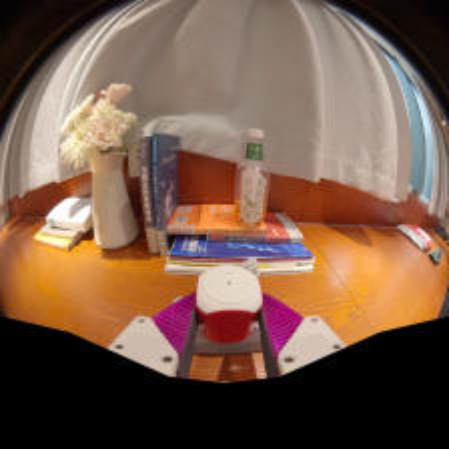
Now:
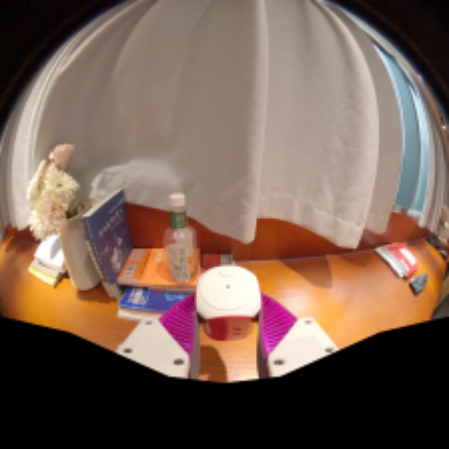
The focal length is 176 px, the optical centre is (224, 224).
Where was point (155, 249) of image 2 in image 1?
[205, 205]
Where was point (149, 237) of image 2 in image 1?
[200, 191]
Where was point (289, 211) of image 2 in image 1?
[335, 171]
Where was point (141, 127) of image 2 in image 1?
[202, 84]
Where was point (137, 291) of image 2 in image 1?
[191, 241]
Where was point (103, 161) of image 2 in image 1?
[155, 112]
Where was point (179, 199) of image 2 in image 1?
[257, 132]
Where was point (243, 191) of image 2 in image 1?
[313, 133]
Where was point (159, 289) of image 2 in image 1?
[220, 237]
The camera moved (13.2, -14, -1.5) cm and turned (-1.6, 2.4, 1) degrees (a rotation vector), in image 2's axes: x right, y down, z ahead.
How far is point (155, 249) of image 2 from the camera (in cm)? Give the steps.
In image 1: (205, 205)
Lens distortion: too large to triangulate
Estimated depth ≈ 48.8 cm
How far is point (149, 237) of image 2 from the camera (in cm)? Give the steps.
In image 1: (200, 191)
Lens distortion: too large to triangulate
Estimated depth ≈ 47.9 cm
